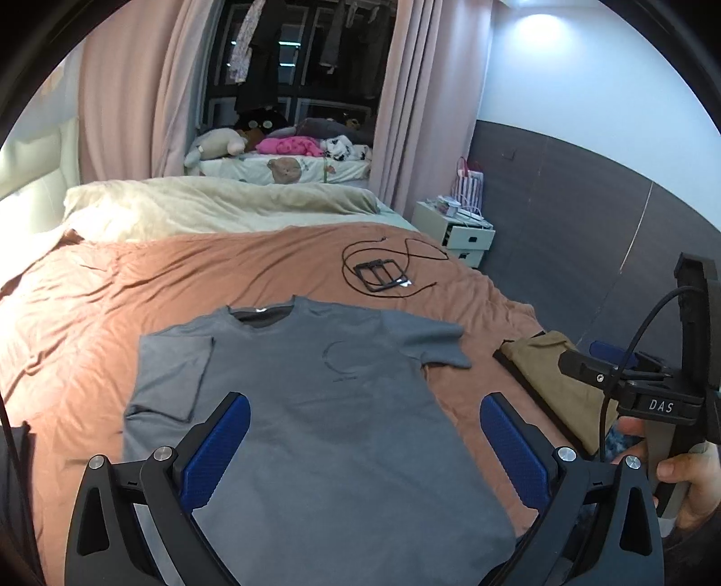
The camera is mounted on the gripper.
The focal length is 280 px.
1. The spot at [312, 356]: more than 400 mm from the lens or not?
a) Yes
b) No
a
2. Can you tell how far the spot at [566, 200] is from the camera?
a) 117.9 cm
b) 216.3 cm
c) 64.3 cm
a
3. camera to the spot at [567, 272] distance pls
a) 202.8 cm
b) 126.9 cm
b
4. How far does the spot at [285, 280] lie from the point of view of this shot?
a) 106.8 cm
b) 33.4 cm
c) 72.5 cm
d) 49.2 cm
c
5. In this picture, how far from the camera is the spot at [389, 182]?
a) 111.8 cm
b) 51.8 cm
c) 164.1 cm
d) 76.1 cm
c
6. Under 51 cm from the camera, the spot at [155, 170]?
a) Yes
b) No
b
